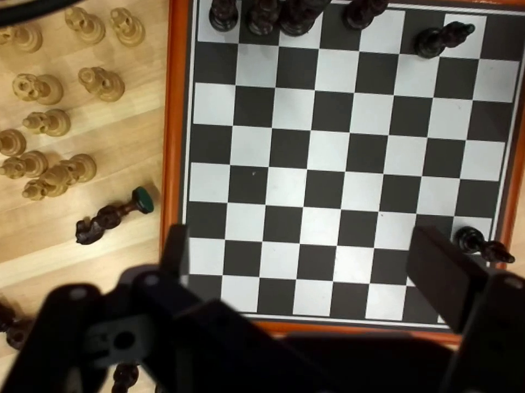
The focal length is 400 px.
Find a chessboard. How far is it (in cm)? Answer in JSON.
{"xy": [346, 141], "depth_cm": 40.7}
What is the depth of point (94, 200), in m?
0.434
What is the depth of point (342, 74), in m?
0.395
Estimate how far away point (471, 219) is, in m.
0.420
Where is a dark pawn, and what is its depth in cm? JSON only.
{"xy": [469, 239], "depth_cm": 41.0}
